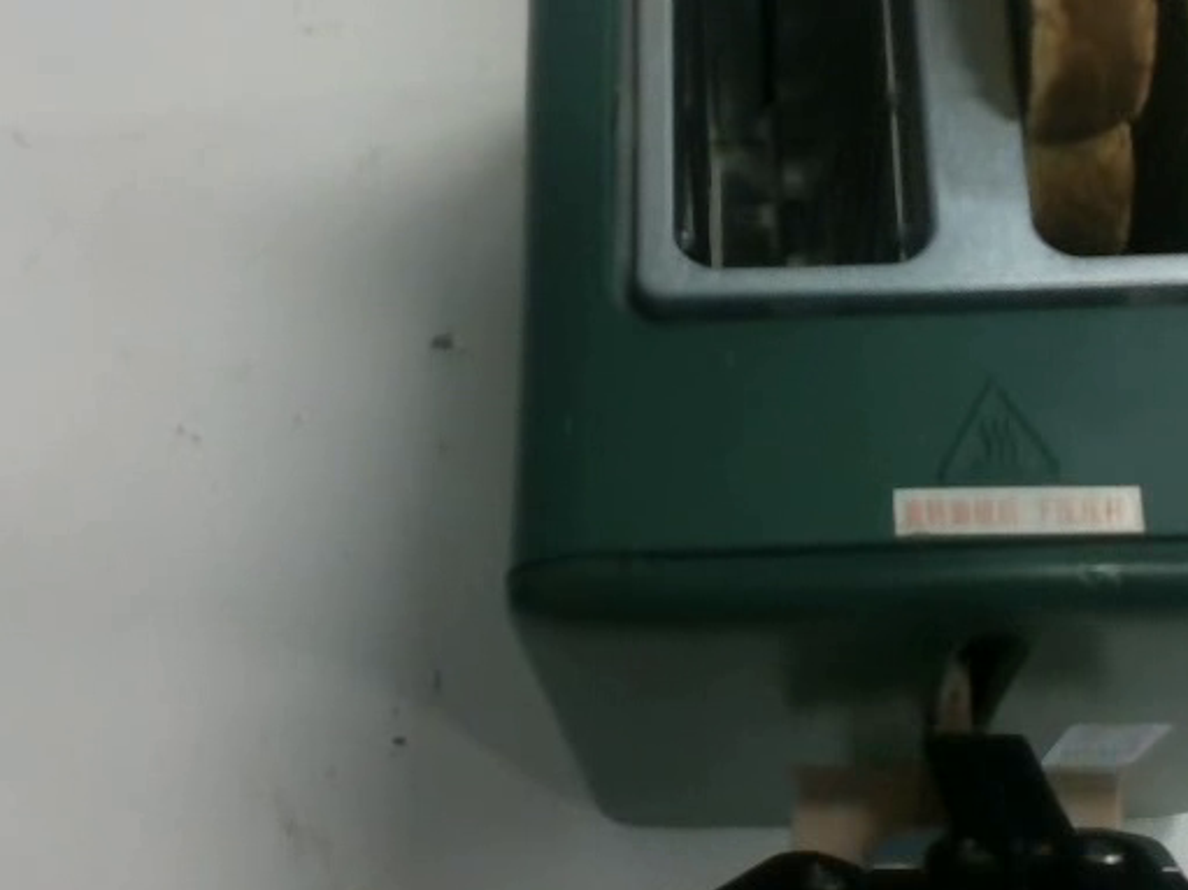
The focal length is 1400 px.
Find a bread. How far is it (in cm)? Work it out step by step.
Pixel: (1093, 47)
Edge pixels: (1028, 72), (1151, 72)
Span in the image = 1151 - 1028 = 123 px
Actual span ≈ 1.5 cm
Depth = focal length · actual span / span in the image = 1400 · 1.5 / 123 = 17.1 cm
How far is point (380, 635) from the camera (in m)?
0.34
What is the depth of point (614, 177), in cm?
19.1
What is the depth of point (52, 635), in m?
0.34
